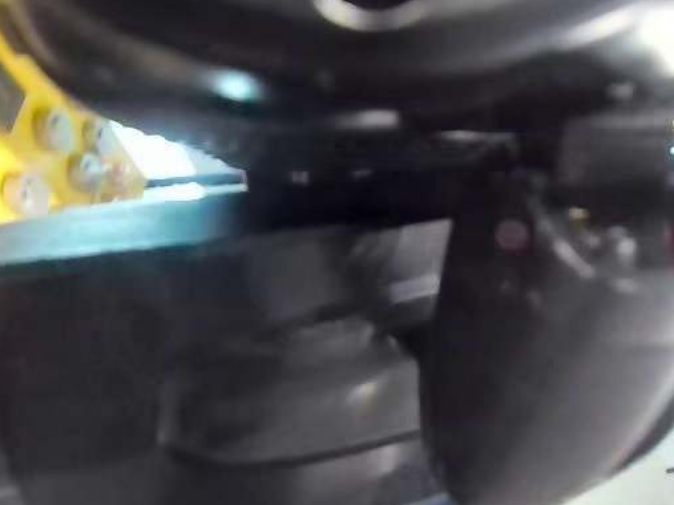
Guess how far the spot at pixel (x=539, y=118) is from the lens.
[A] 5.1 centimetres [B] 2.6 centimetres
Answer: [A] 5.1 centimetres
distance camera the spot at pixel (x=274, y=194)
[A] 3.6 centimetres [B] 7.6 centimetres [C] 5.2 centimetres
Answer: [B] 7.6 centimetres
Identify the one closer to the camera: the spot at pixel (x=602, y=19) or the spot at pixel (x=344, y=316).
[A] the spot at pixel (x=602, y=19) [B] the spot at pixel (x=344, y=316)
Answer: [A] the spot at pixel (x=602, y=19)
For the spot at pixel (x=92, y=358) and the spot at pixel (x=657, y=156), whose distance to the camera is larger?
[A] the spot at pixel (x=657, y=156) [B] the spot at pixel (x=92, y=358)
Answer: [B] the spot at pixel (x=92, y=358)
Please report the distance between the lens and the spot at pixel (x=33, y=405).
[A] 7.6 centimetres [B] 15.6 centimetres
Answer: [A] 7.6 centimetres
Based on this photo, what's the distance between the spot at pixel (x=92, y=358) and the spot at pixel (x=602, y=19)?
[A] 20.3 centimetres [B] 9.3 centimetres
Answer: [B] 9.3 centimetres
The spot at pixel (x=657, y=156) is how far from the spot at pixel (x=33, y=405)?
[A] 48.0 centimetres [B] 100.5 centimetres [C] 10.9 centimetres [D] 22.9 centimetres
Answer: [C] 10.9 centimetres
